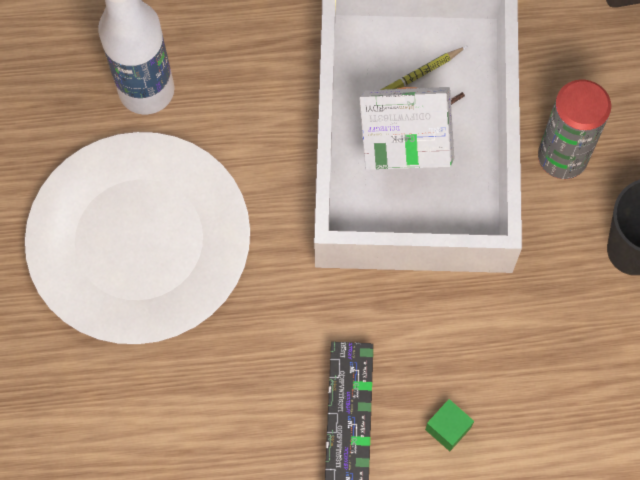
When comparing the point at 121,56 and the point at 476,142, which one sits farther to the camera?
the point at 476,142

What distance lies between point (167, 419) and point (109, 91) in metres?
0.362

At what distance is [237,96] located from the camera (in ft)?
4.968

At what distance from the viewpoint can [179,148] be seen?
4.855 feet

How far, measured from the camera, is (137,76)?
1423 mm

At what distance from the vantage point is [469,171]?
148.1 cm

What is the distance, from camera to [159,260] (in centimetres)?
144.9

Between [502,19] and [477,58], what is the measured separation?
0.058 metres

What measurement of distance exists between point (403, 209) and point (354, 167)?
68 millimetres

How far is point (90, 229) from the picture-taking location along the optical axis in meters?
1.461

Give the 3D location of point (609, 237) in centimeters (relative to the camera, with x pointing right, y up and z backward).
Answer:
(28.8, 0.2, -141.8)

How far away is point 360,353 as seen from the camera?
1.380 metres

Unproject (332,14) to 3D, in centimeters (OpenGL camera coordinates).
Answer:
(1.3, 23.1, -146.2)

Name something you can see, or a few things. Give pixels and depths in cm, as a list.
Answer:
- pencil (424, 69): 150.9 cm
- box (407, 128): 138.5 cm

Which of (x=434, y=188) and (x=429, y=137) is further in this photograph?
(x=434, y=188)

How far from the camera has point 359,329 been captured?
1.428m

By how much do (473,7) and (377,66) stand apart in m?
0.120
